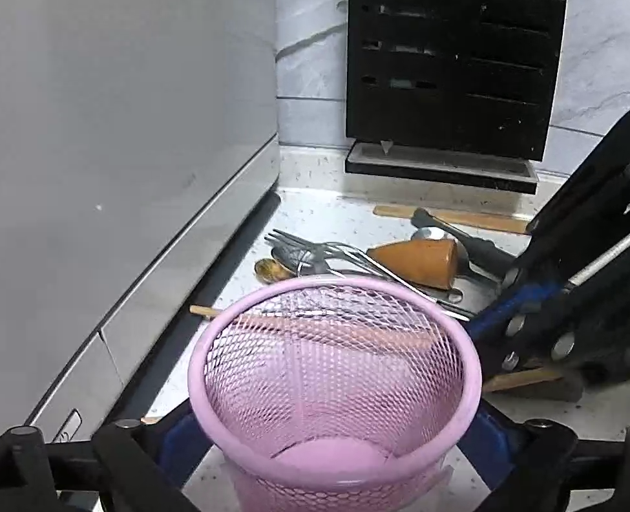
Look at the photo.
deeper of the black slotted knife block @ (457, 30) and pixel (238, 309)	the black slotted knife block @ (457, 30)
